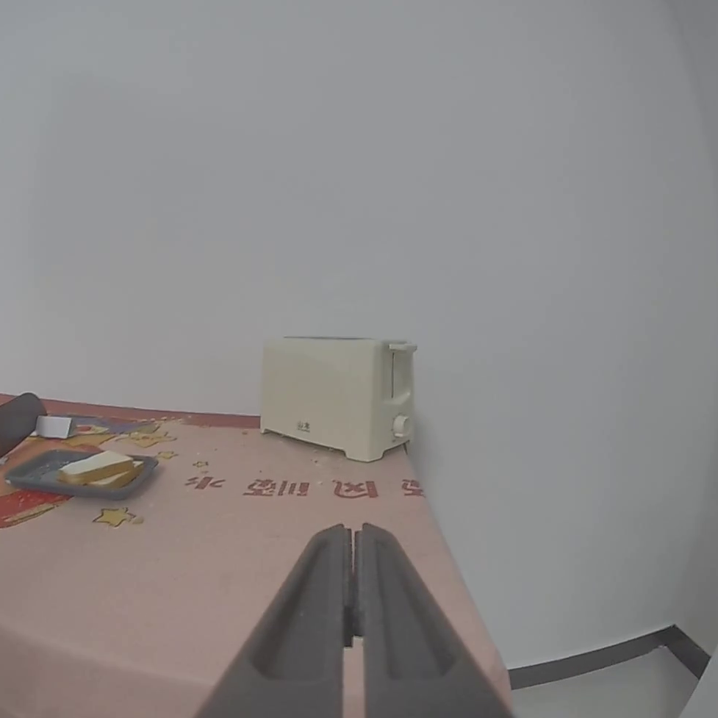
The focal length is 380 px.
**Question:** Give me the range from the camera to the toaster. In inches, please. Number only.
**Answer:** 20.1

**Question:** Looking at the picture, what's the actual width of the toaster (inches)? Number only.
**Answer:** 6.1

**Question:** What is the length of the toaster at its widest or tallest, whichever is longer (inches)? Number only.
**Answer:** 9.5

